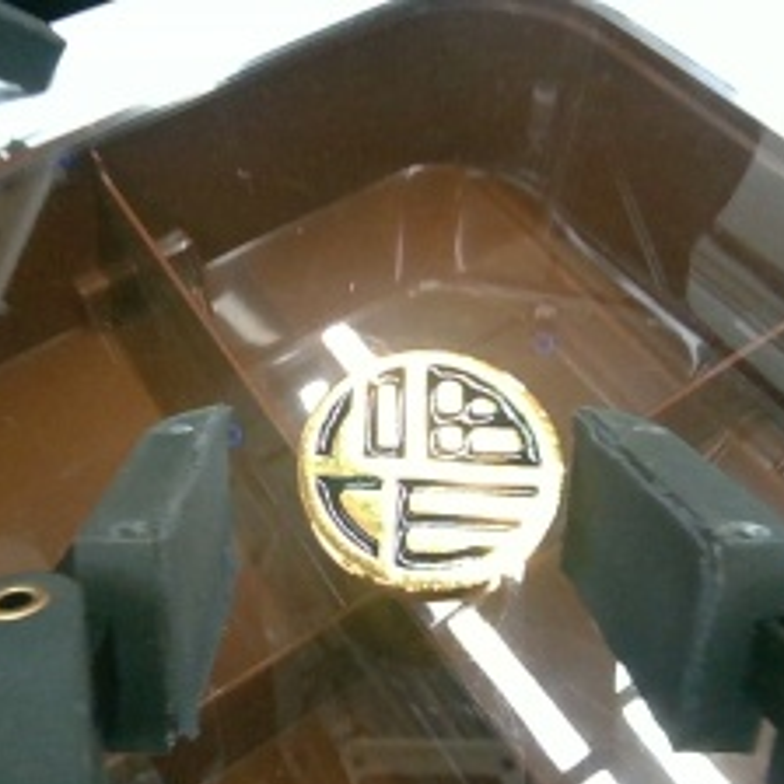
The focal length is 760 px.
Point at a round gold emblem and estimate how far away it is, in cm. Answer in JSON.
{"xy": [432, 474], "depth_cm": 9.7}
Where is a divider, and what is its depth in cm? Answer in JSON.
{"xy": [162, 264], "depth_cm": 17.3}
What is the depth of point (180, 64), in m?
0.294
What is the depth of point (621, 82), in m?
0.190
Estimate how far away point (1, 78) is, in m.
0.278
